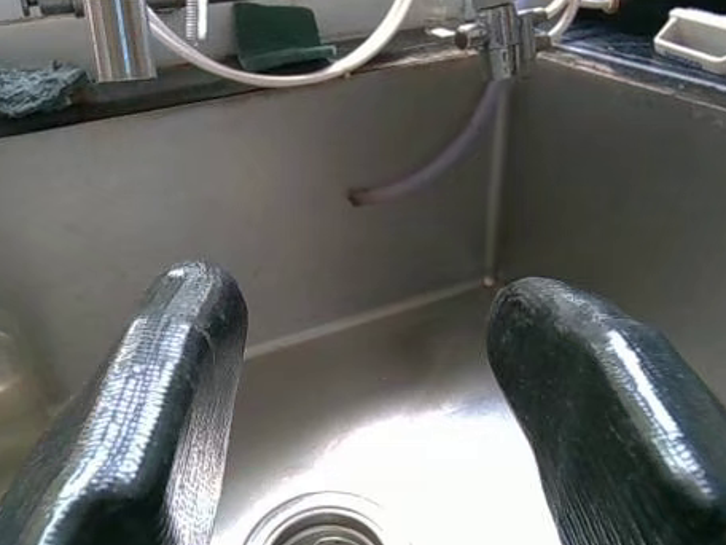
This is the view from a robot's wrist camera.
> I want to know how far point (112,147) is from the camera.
42 cm.
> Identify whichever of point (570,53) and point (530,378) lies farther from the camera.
Point (570,53).
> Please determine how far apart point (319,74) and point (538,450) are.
40 cm.
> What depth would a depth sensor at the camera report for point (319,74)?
45 cm.
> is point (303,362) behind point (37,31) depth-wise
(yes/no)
Yes.
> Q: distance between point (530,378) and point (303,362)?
47 cm.
